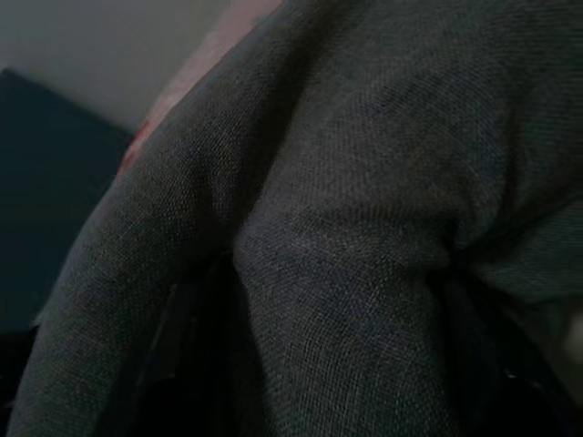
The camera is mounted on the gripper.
Where along the depth axis is the spot at (485, 83), counting from the camera? Its depth is about 74 millimeters.
What's the spatial distance between the spot at (240, 219) and the spot at (497, 228)? Estimated: 64 millimeters.
Check which of the spot at (240, 219) and the spot at (379, 220) is farther from the camera. I'd go with the spot at (240, 219).
Estimate the distance from the camera to the spot at (383, 330). Approximately 72 millimeters.
